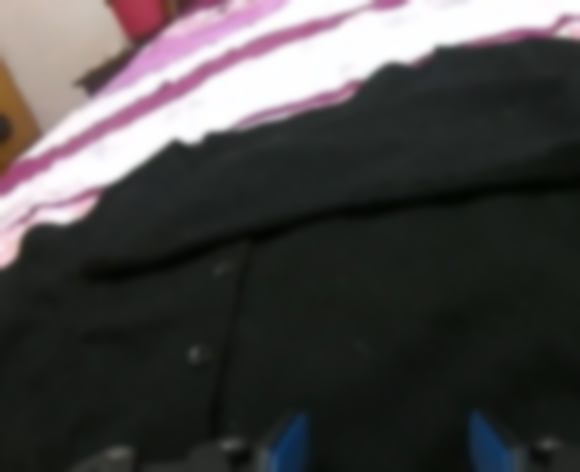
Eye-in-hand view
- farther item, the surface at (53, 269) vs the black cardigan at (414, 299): The surface at (53, 269).
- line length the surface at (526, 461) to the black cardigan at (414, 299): 113 mm.
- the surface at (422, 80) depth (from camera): 350 mm.
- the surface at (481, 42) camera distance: 378 mm.
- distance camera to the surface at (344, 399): 171 mm.
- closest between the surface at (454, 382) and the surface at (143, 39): The surface at (454, 382).
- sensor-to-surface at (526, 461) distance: 81 mm.
